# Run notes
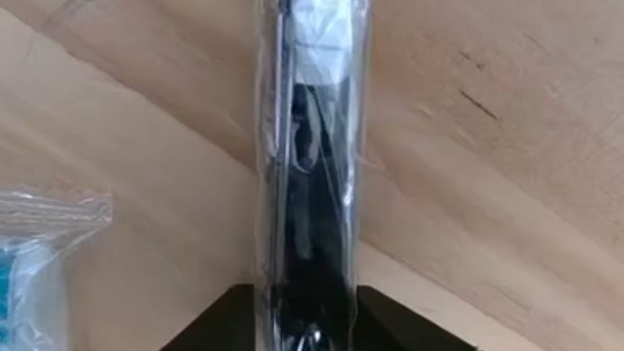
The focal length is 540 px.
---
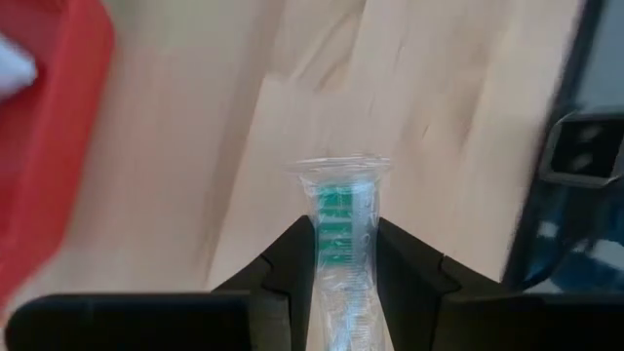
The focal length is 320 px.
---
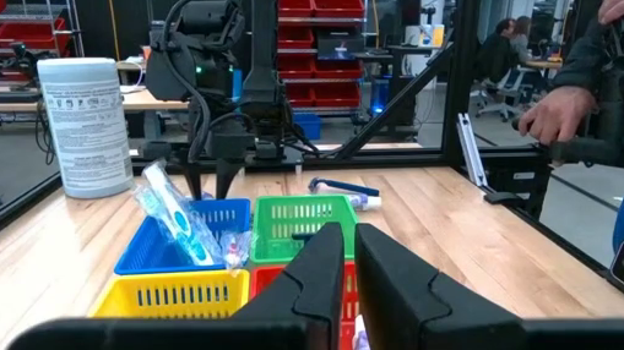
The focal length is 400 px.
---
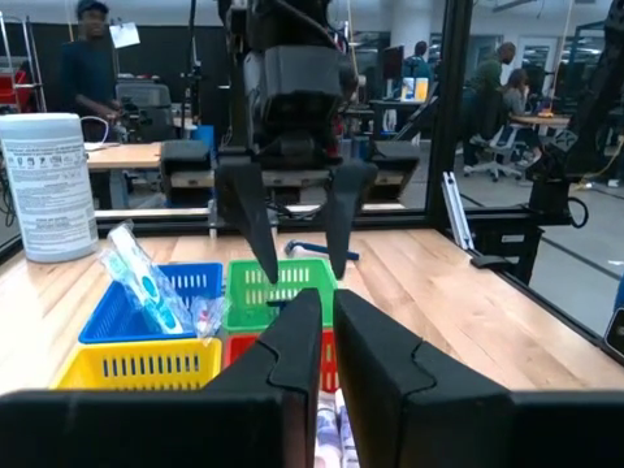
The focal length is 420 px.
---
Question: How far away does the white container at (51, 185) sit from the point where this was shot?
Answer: 576 millimetres.

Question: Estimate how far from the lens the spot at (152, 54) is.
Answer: 3898 millimetres.

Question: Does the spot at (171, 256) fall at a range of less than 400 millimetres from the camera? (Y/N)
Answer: N.

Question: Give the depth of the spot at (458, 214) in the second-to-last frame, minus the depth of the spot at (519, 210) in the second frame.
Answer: 356 millimetres.

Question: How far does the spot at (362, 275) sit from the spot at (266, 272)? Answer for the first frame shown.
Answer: 20 millimetres.

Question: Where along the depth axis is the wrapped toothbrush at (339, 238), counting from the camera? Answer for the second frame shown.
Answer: 105 millimetres.

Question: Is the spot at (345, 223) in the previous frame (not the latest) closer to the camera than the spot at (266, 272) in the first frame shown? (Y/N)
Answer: N.

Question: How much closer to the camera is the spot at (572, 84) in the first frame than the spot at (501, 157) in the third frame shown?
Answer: 681 millimetres.

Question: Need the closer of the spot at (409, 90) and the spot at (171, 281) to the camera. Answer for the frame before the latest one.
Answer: The spot at (171, 281).

